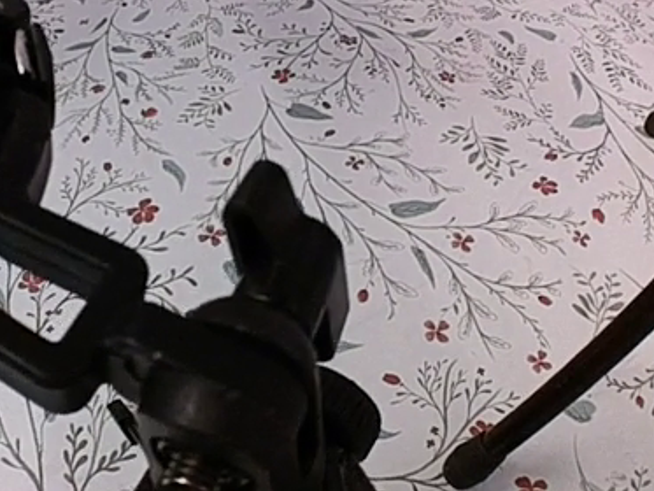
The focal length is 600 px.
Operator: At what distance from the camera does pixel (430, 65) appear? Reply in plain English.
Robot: In camera coordinates, pixel (430, 65) has a depth of 45.0 cm.
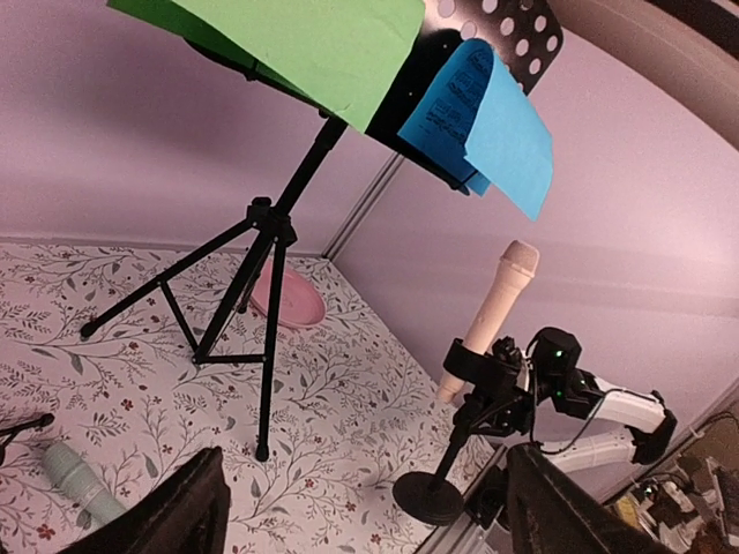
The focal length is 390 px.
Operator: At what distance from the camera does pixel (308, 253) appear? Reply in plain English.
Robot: In camera coordinates, pixel (308, 253) has a depth of 113.4 cm.
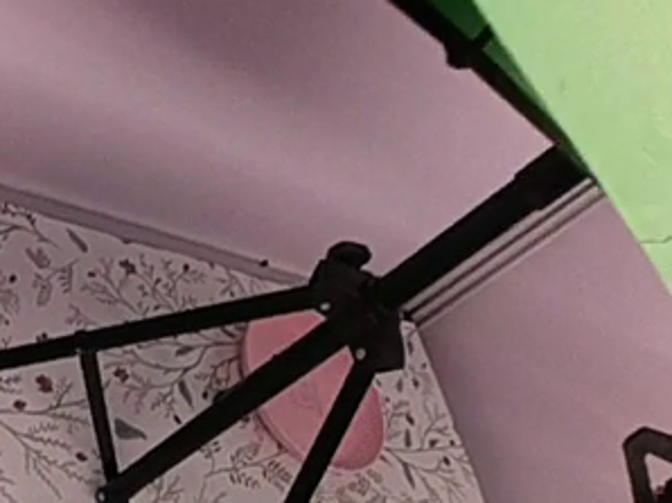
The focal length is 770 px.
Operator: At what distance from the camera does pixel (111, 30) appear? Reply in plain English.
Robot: In camera coordinates, pixel (111, 30) has a depth of 57.8 cm.
